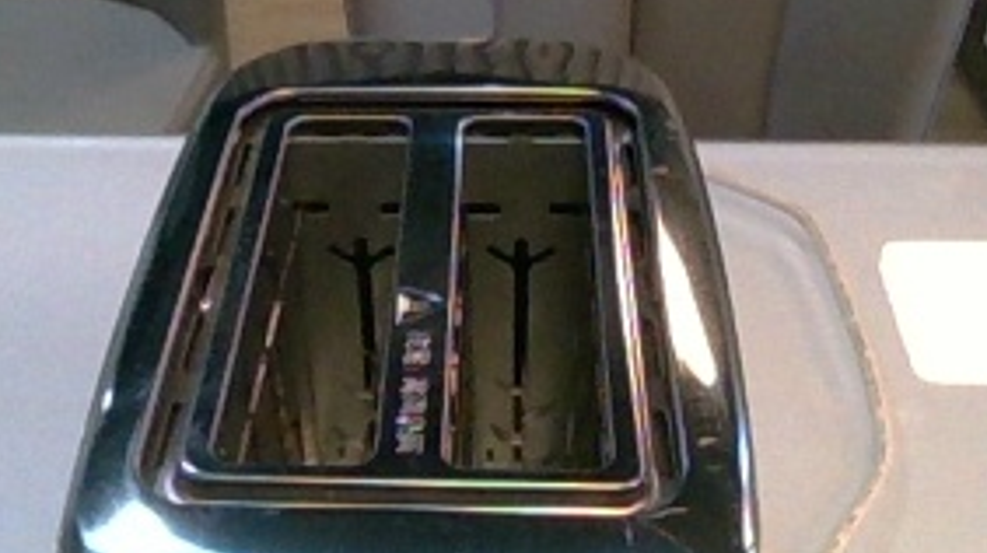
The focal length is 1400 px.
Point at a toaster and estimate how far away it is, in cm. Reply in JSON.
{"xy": [407, 519], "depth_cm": 29.1}
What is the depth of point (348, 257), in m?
0.41
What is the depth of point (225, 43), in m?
1.49
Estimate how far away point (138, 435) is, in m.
0.32
